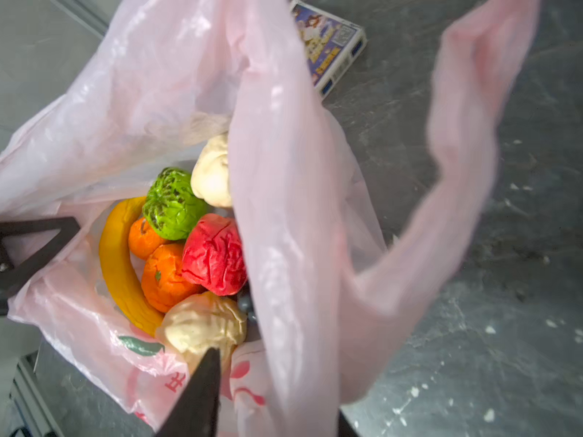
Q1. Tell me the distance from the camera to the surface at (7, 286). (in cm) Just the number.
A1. 16

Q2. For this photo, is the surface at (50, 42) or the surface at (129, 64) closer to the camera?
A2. surface at (129, 64)

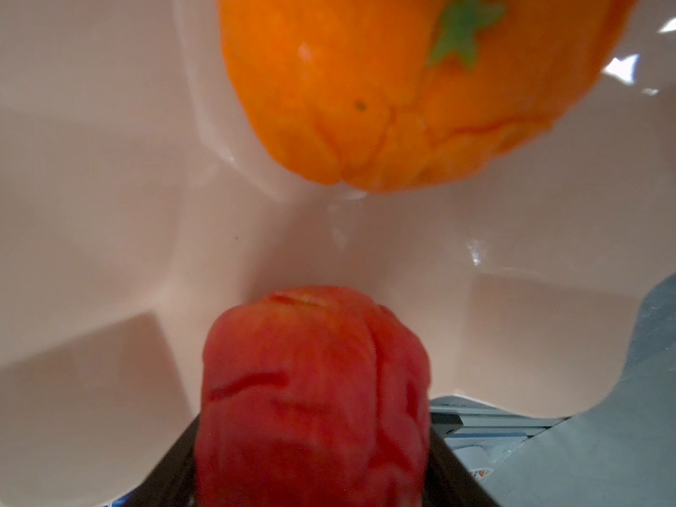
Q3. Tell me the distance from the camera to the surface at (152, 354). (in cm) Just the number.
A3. 9

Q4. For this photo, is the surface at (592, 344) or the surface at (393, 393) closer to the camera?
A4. surface at (393, 393)

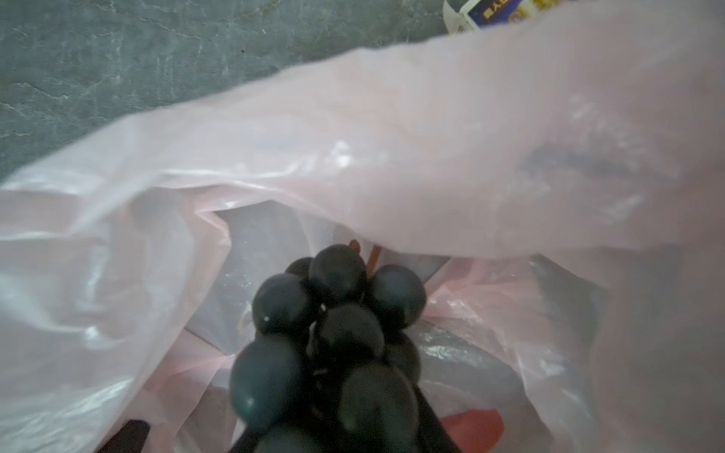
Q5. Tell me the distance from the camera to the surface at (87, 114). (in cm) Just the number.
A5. 22

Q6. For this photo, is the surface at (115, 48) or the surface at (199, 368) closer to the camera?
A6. surface at (199, 368)

